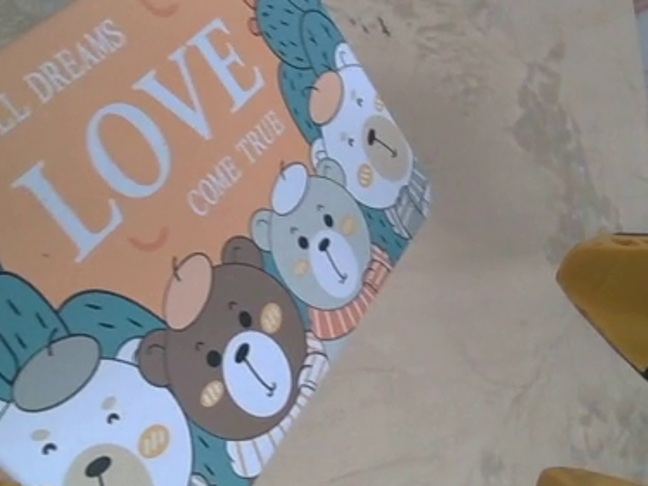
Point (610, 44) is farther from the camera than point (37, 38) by 43.5 cm.
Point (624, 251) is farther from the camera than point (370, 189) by 3.8 cm.
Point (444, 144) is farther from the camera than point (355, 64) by 16.1 cm.
